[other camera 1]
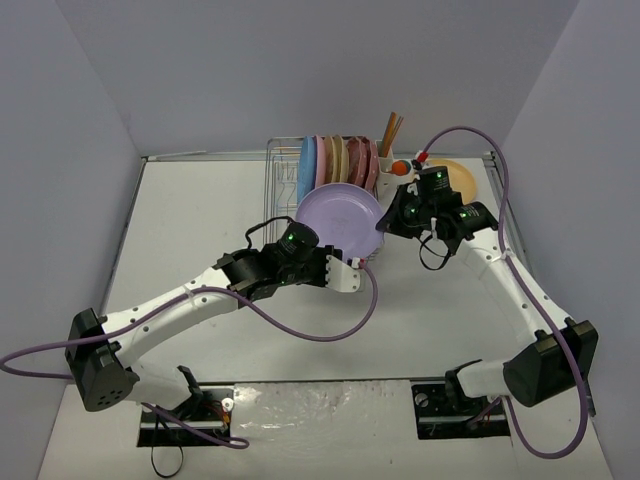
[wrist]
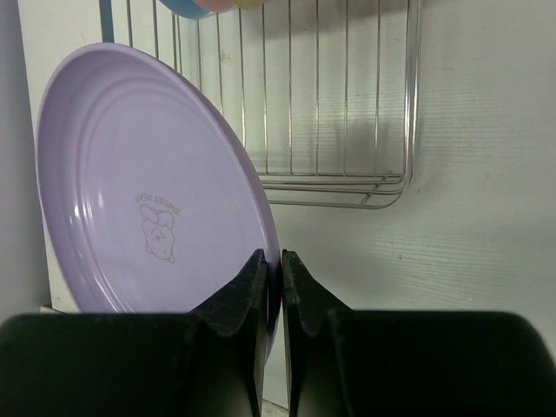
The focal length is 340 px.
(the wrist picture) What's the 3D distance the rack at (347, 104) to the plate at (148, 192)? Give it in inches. About 9 in apart.
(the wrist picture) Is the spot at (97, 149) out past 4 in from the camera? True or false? true
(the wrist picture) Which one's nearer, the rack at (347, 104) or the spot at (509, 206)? The spot at (509, 206) is nearer the lens.
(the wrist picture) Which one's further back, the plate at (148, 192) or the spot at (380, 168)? The spot at (380, 168) is deeper.
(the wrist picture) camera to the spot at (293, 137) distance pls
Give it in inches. Estimated at 15 in.
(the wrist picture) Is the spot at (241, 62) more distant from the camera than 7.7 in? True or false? true
